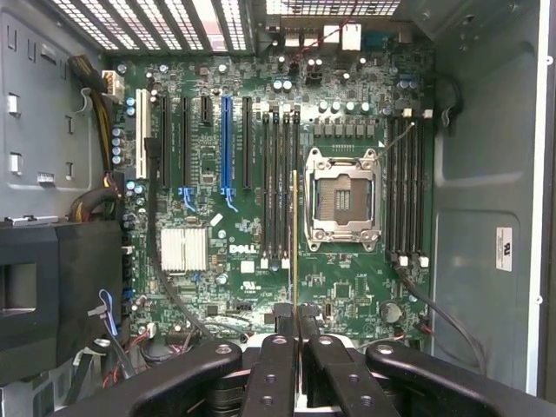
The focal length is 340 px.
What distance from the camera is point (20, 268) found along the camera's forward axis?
0.215 metres

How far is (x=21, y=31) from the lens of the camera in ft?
0.751

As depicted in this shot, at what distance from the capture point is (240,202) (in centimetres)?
34.6

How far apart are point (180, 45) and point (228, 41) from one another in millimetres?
48

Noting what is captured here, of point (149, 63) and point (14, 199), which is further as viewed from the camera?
point (149, 63)

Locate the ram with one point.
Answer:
(294, 234)

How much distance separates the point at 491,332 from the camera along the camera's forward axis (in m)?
0.253

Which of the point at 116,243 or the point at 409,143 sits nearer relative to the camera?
the point at 116,243

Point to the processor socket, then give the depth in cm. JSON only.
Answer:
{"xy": [342, 198], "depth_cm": 34.3}

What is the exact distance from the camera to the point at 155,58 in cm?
34.1

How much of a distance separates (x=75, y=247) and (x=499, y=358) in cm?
31.8

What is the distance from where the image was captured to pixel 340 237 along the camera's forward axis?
34.3cm

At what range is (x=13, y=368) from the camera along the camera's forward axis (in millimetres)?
217

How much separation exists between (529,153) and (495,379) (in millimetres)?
162

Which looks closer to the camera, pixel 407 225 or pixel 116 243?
pixel 116 243

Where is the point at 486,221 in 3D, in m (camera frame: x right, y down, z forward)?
(0.162, 0.007, 0.261)

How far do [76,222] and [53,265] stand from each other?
0.058 meters

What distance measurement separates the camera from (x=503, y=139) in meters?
0.244

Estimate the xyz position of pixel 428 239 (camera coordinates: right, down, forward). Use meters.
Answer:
(0.155, 0.027, 0.347)
